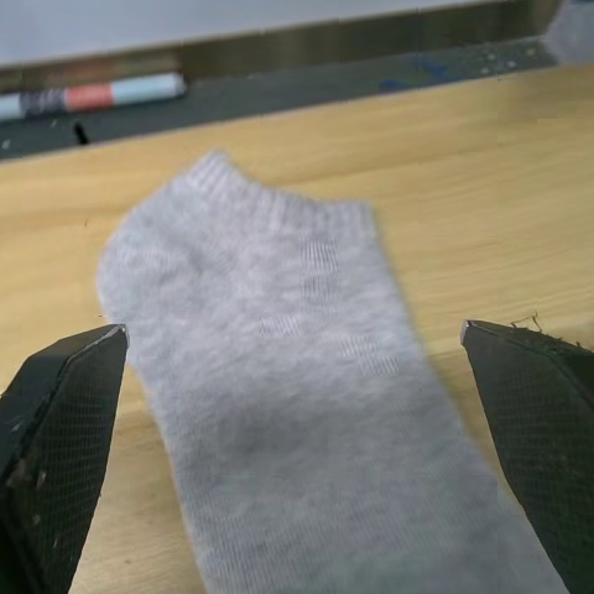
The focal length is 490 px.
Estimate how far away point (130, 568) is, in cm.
12.9
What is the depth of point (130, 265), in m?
0.16
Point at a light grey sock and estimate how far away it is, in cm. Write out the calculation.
Position in the image: (285, 407)
Edges: (176, 482), (425, 354)
Size in the image = sqrt((425 - 176)^2 + (482 - 354)^2) = 280 px
Real size: about 8.2 cm
Distance from the camera = focal length * real size / size in the image = 490 * 8.2 / 280 = 14.3 cm
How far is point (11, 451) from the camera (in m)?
0.06
